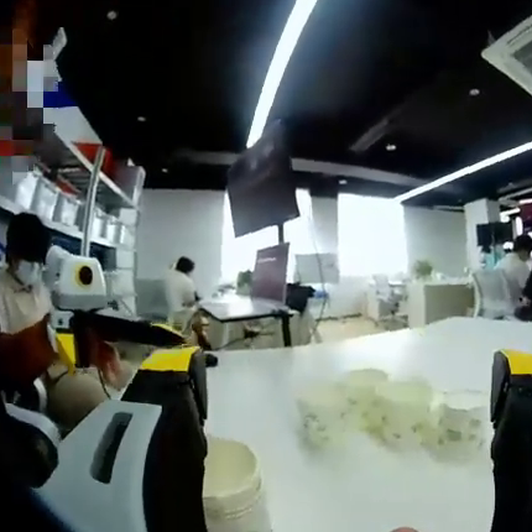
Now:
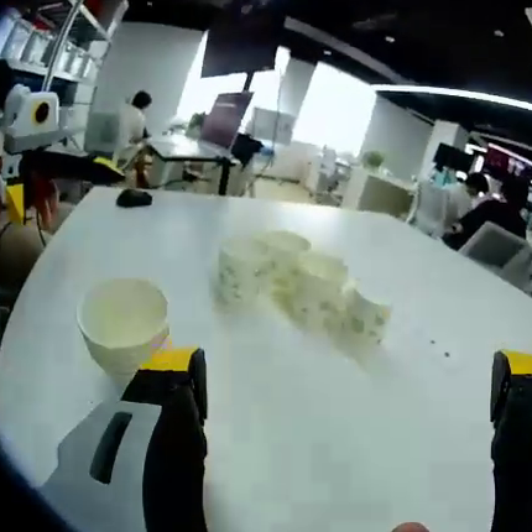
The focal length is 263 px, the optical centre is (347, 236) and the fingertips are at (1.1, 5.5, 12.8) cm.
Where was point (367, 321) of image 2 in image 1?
[463, 429]
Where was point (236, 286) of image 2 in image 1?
[322, 429]
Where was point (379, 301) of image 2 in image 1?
[470, 405]
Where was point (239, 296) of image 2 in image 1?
[326, 438]
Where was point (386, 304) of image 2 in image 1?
[478, 406]
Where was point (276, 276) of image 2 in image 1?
[360, 412]
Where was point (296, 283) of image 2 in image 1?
[382, 414]
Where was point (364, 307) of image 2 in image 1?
[457, 417]
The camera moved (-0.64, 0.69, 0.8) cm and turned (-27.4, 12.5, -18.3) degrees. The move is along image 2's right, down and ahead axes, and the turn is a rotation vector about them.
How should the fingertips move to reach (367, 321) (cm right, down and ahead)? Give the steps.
In image 1: (463, 429)
Lens distortion: too large to triangulate
Estimated depth ≈ 29.4 cm
Right of the camera ≈ 2.3 cm
Down from the camera ≈ 9.9 cm
Offset = (right, down, depth) - fingertips = (2.3, 9.9, 29.4) - (1.1, 5.5, 12.8) = (1.2, 4.4, 16.6) cm
Between the fingers? no
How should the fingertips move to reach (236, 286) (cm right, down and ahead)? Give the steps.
In image 1: (322, 429)
Lens distortion: too large to triangulate
Estimated depth ≈ 30.7 cm
Right of the camera ≈ -13.9 cm
Down from the camera ≈ 6.3 cm
Offset = (right, down, depth) - fingertips = (-13.9, 6.3, 30.7) - (1.1, 5.5, 12.8) = (-15.0, 0.8, 17.9) cm
Between the fingers? no
